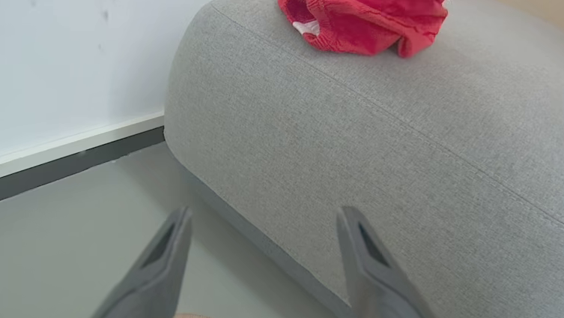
Input: How far away from the viewer does the surface at (273, 316) sit in cm?
Output: 49.2 cm.
Input: How far is the surface at (185, 192) located from the surface at (326, 196) in cm?
Output: 31.5 cm.
Input: Not the pixel distance, the real one: how far is the surface at (273, 316) from the surface at (279, 78) in cm?
Output: 32.2 cm.
Input: What's the z-distance of the surface at (372, 47) from the camera in cm?
Output: 39.6 cm.
Input: depth of the surface at (185, 192)
Give it in cm.
Output: 62.2 cm.
Input: Guess how far the surface at (326, 196) is from the lens. Give it in cm.
Output: 39.2 cm.
Input: What is the depth value of the surface at (511, 310) in cm?
Output: 31.9 cm.
Input: Give me the depth of the surface at (279, 78). Give it in cm.
Output: 40.7 cm.
